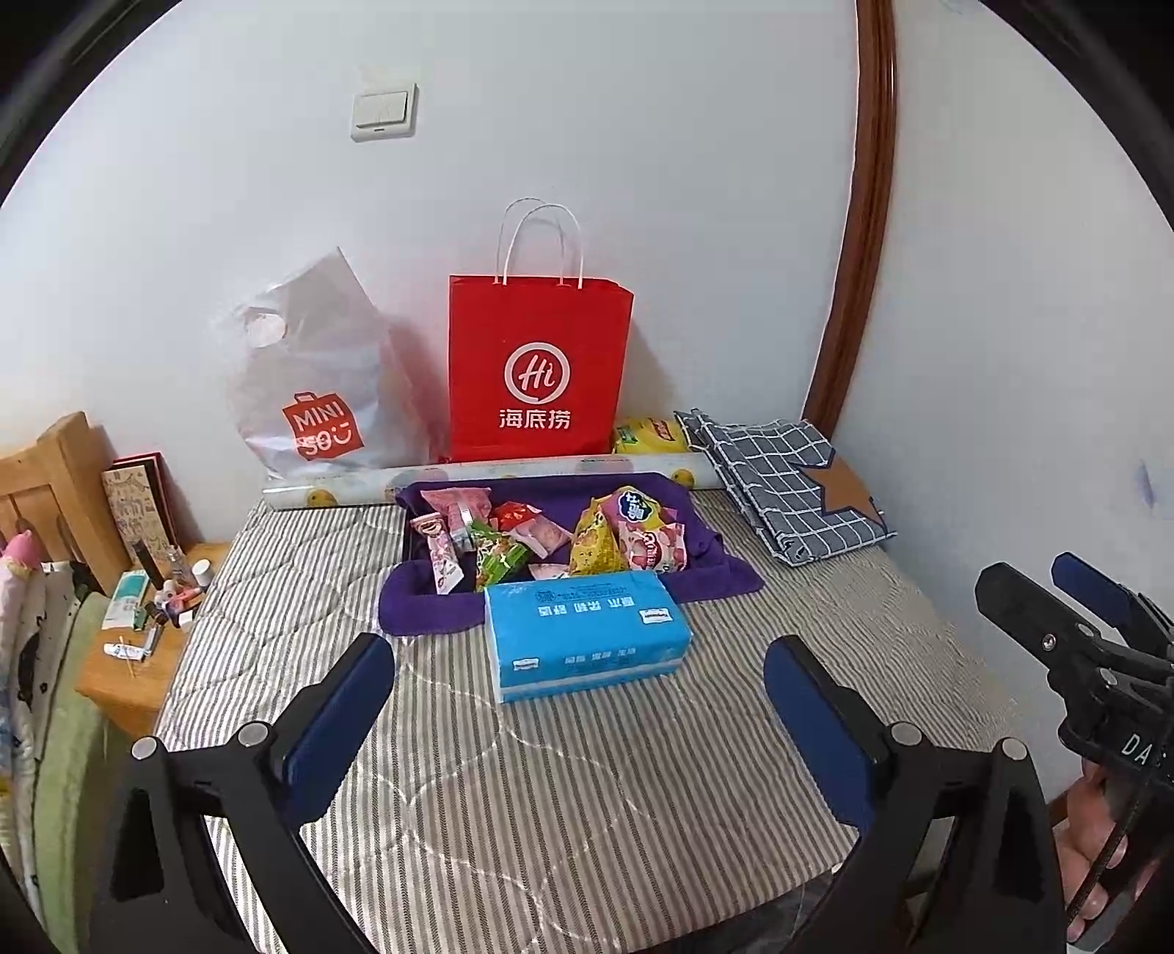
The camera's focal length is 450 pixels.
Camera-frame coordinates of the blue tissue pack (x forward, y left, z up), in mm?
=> (331, -6, -96)
